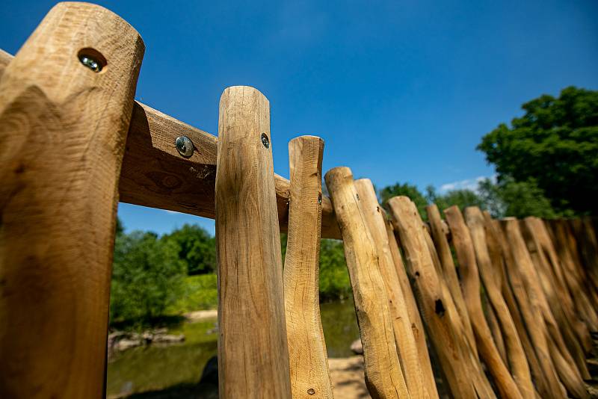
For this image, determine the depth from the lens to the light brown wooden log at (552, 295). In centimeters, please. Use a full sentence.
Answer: The camera is separated from the light brown wooden log at (552, 295) by 211.7 cm.
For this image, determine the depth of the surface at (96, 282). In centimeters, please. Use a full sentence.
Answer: The camera is separated from the surface at (96, 282) by 67.0 cm.
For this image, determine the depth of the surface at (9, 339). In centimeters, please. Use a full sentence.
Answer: The camera is separated from the surface at (9, 339) by 60.4 cm.
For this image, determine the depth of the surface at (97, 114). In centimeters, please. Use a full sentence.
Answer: The camera is separated from the surface at (97, 114) by 70.0 cm.
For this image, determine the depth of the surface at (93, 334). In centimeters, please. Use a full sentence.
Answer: The camera is separated from the surface at (93, 334) by 65.6 cm.
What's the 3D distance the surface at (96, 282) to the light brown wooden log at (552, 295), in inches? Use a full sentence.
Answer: The surface at (96, 282) and the light brown wooden log at (552, 295) sit about 97.2 in from each other.
